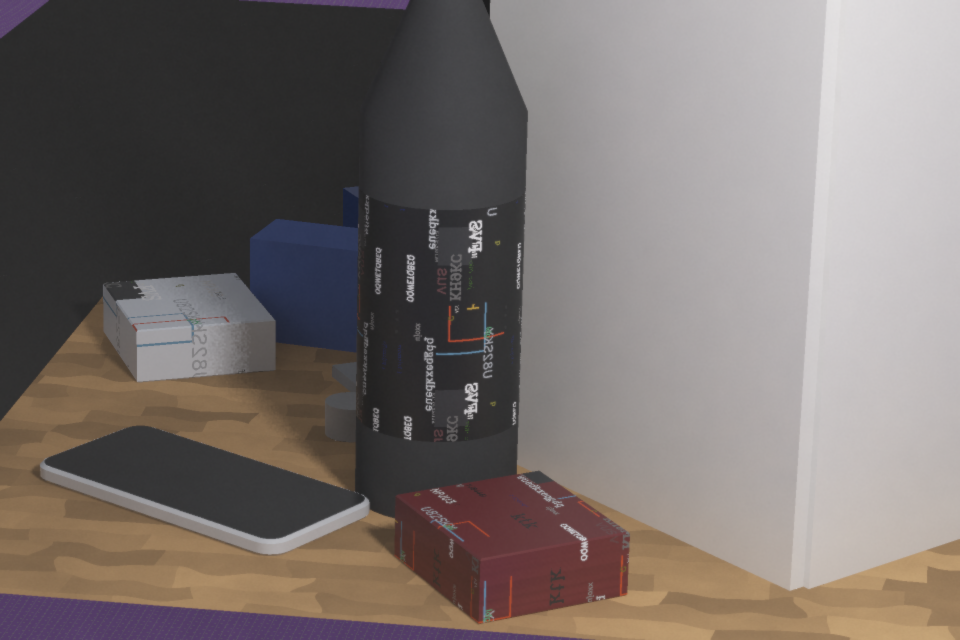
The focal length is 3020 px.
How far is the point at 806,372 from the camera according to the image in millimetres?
1292

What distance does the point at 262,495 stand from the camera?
4.565 ft

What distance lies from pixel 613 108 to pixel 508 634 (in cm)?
174.8

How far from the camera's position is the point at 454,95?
52.31 inches

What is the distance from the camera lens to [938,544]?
1.375 m

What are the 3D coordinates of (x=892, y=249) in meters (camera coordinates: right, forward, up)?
(0.178, 1.301, 0.030)

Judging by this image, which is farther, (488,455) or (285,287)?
(285,287)

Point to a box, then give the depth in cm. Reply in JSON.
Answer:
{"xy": [511, 546], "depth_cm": 128.5}

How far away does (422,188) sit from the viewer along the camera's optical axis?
133.6 cm

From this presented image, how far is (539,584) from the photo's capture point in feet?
4.228

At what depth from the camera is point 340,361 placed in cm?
159.6

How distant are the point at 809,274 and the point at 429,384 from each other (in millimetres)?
191

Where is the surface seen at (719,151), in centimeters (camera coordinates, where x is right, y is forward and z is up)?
(10.4, 130.7, 7.3)

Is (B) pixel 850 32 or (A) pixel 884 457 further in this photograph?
(A) pixel 884 457

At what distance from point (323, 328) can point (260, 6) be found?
832mm

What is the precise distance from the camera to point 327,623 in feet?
10.066

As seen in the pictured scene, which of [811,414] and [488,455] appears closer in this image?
[811,414]

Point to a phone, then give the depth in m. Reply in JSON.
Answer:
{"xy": [206, 489], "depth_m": 1.397}

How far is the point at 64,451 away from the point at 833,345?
1.253 feet
